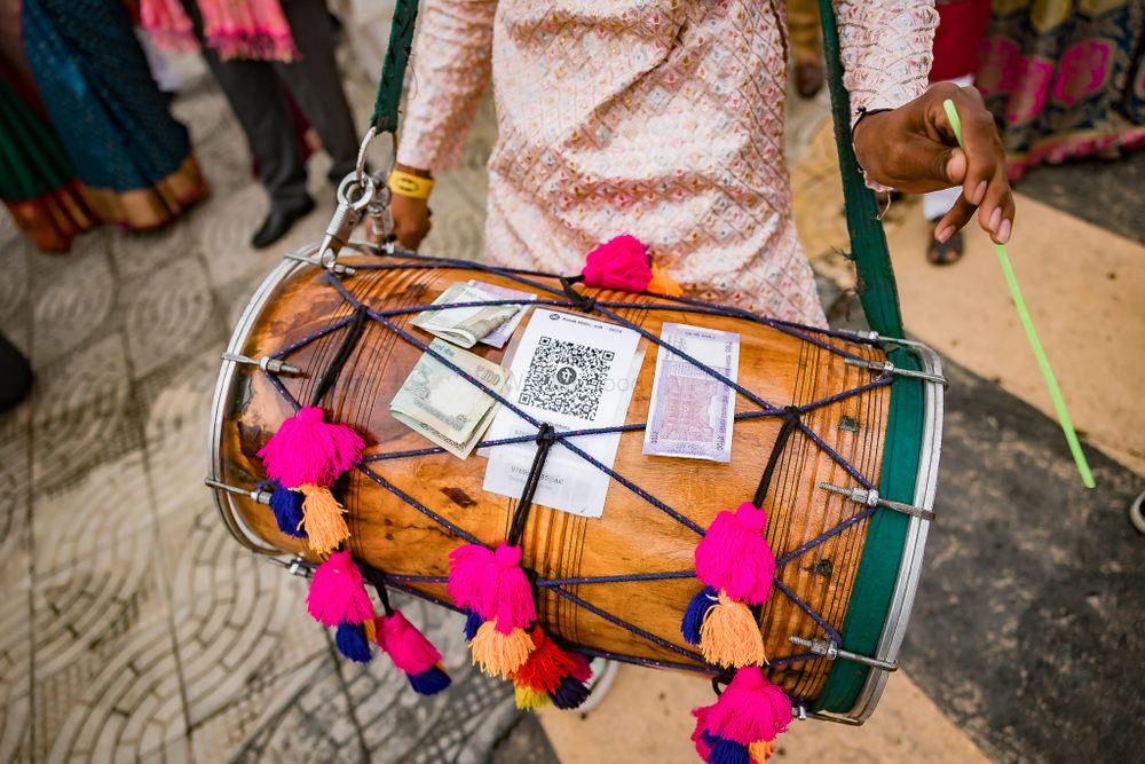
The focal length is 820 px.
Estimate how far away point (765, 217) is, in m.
0.765
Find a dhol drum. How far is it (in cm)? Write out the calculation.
Pixel: (649, 512)
Endpoints: (220, 380), (924, 541)
Span in the image = √((924 - 220)² + (541 - 380)²) = 722 px
True span ≈ 58.7 cm
Depth = focal length · true span / span in the image = 820 · 58.7 / 722 = 66.7 cm
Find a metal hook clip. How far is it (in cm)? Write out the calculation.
Pixel: (878, 501)
Endpoints: (819, 483), (933, 517)
Span in the image = √((933 - 819)² + (517 - 483)²) = 119 px
True span ≈ 9.0 cm
Depth = focal length · true span / span in the image = 820 · 9.0 / 119 = 62.0 cm
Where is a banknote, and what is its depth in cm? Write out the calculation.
Pixel: (693, 395)
Endpoints: (685, 457), (701, 327)
Span in the image = √((701 - 685)² + (457 - 327)²) = 131 px
True span ≈ 10.5 cm
Depth = focal length · true span / span in the image = 820 · 10.5 / 131 = 65.7 cm
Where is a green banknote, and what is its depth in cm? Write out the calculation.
Pixel: (449, 398)
Endpoints: (411, 428), (495, 363)
Span in the image = √((495 - 411)² + (428 - 363)²) = 106 px
True span ≈ 8.8 cm
Depth = focal length · true span / span in the image = 820 · 8.8 / 106 = 68.1 cm
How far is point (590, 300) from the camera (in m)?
0.716
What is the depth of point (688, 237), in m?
0.751
